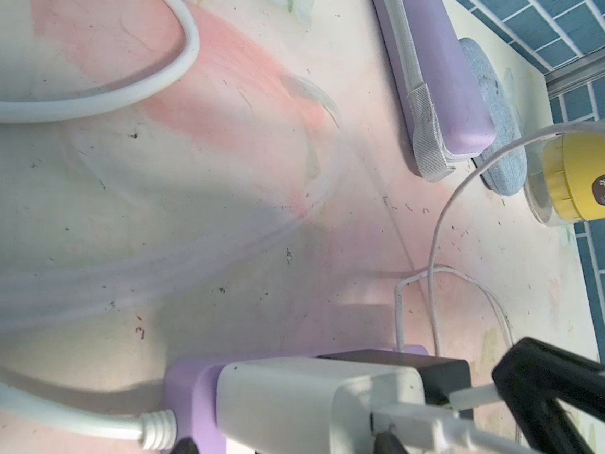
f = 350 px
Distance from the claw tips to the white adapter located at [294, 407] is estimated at 0.8 cm.
